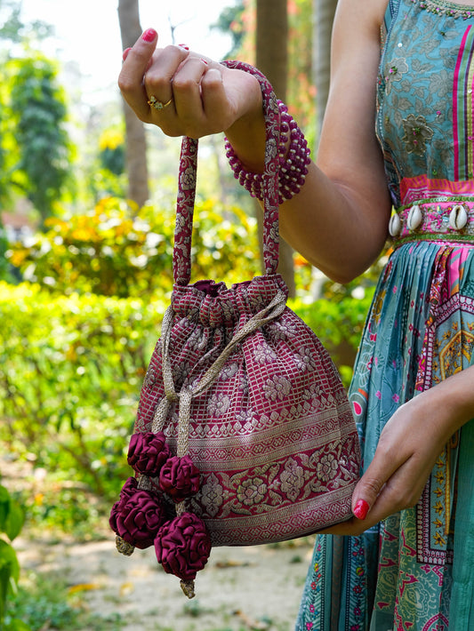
Distance of the spot at pixel (430,297) from the lens?
Options: 200.9 centimetres | 138.5 centimetres | 95.5 centimetres
95.5 centimetres
How far is the bag handle from where the picture was taken?
Options: 44.7 centimetres | 23.0 centimetres | 11.8 centimetres | 86.8 centimetres
86.8 centimetres
If you measured straight from the maroon potli bag at pixel (235,409) to the maroon fabric rose tassel at pixel (183,548) with a ruler, what would you get?
Options: 11.5 centimetres | 6.7 centimetres
11.5 centimetres
What's the camera's distance to the beaded bracelet at pixel (286,161)?
Options: 90.1 centimetres | 392.6 centimetres | 188.1 centimetres | 819.5 centimetres
90.1 centimetres
